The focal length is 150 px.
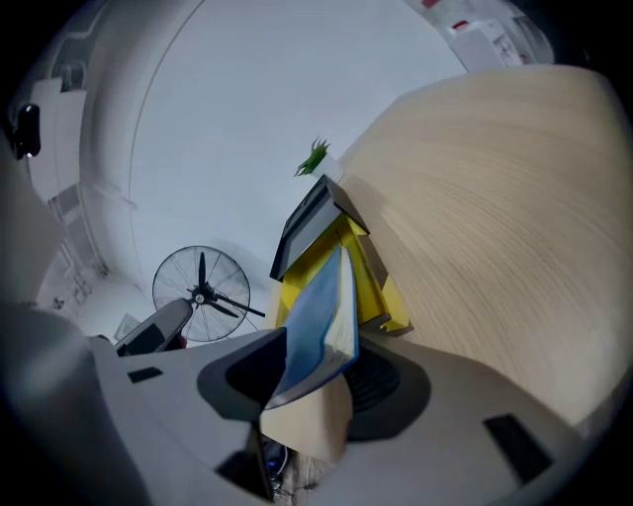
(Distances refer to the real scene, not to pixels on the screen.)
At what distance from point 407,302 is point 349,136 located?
85.1 centimetres

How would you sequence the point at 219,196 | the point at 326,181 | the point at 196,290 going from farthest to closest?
1. the point at 196,290
2. the point at 219,196
3. the point at 326,181

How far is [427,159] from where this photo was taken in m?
0.189

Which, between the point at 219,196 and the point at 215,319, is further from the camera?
the point at 215,319

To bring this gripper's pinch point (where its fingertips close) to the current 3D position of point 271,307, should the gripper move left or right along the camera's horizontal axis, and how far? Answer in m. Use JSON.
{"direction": "left", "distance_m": 0.128}

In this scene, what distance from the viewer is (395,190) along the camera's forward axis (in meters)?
0.228

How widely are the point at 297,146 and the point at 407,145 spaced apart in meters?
0.620

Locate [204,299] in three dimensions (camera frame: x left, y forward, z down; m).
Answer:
(0.809, 0.920, 0.312)

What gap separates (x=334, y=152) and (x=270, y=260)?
890 mm

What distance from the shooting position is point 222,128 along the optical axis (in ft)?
1.901

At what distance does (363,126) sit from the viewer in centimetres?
60.7

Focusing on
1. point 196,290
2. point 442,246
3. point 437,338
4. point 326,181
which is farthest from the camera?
point 196,290

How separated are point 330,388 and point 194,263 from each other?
1.182 meters

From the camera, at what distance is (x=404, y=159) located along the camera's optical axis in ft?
0.800

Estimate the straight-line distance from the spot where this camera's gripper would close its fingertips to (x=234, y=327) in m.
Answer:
1.286

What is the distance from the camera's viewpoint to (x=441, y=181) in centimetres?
15.2

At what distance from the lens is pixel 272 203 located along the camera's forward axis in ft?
2.885

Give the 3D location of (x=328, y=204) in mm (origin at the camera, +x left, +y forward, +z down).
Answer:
(-25, 281, -103)

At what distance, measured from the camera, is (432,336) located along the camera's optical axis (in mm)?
97

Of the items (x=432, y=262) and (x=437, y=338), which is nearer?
(x=437, y=338)

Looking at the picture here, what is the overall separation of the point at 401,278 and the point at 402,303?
0.030m

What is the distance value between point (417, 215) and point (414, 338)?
14.4cm

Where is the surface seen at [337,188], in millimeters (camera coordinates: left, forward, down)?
(-53, 341, -166)

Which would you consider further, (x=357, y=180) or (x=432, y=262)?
(x=357, y=180)

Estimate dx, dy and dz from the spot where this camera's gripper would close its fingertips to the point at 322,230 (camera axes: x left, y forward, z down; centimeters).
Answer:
(-1.8, 12.5, -9.4)

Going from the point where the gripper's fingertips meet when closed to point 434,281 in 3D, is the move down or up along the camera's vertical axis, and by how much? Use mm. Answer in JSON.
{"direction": "up", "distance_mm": 30}

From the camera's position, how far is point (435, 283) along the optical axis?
117 millimetres
